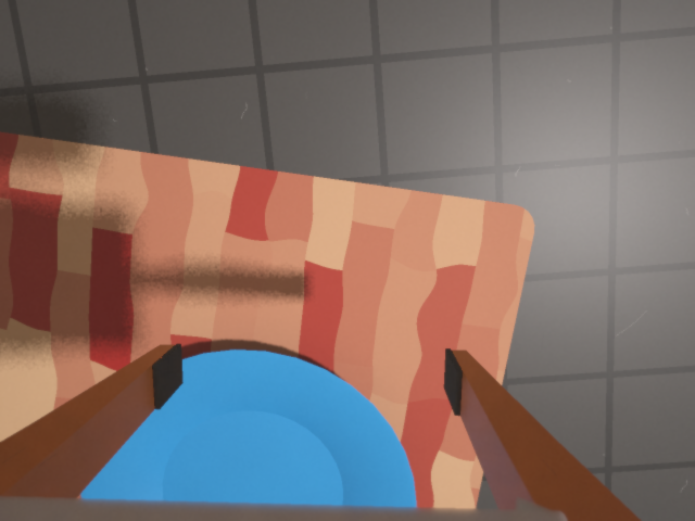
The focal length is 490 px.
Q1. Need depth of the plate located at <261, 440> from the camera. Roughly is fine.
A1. 246 millimeters

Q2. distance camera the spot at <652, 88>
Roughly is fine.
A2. 217 millimeters

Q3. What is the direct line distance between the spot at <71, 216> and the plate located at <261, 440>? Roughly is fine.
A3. 141 millimeters

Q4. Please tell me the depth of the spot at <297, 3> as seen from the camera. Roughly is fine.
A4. 212 millimeters

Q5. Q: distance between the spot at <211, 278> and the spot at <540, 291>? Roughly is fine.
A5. 157 millimeters

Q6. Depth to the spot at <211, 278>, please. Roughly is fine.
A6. 235 millimeters

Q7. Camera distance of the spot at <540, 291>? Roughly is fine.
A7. 234 millimeters

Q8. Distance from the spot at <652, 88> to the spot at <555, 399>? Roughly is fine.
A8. 151 millimeters

